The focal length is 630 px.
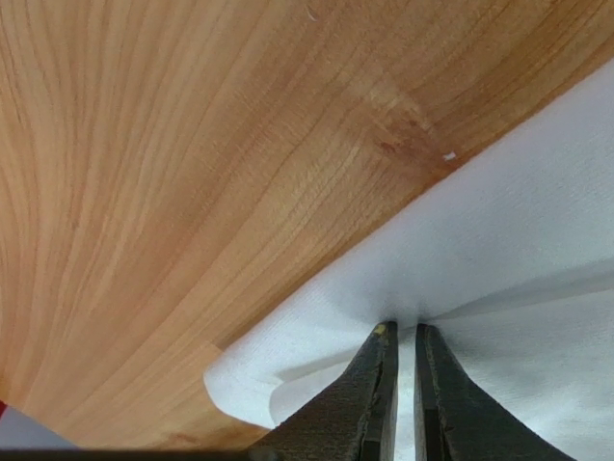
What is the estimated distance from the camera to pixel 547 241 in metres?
0.108

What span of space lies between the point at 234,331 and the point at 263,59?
99 mm

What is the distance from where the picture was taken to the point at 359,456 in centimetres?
7.2

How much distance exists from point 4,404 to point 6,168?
23.7 centimetres

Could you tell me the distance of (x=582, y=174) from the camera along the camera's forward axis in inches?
3.71

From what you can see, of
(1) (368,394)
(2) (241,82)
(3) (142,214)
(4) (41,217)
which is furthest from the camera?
(4) (41,217)

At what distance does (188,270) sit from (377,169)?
0.255 feet

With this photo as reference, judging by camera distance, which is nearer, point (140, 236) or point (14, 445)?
point (140, 236)

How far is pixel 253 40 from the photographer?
114 mm

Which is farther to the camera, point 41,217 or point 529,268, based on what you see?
point 41,217

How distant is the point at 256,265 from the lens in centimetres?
16.3

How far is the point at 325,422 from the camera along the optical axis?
85mm

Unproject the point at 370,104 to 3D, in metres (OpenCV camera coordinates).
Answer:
(0.012, -0.022, 0.112)

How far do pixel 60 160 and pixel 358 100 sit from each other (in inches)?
3.59

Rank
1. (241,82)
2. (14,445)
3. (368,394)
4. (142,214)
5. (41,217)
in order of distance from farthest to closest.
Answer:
1. (14,445)
2. (41,217)
3. (142,214)
4. (241,82)
5. (368,394)

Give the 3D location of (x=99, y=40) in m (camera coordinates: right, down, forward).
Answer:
(-0.040, -0.037, 0.133)

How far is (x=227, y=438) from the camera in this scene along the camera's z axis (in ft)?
0.852

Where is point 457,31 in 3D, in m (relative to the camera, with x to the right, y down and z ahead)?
(0.023, -0.030, 0.094)

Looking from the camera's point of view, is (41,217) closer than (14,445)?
Yes

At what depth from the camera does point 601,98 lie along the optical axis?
8.6cm

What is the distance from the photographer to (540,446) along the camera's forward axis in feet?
0.237

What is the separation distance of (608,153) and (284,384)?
0.387ft

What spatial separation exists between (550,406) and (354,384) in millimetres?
60
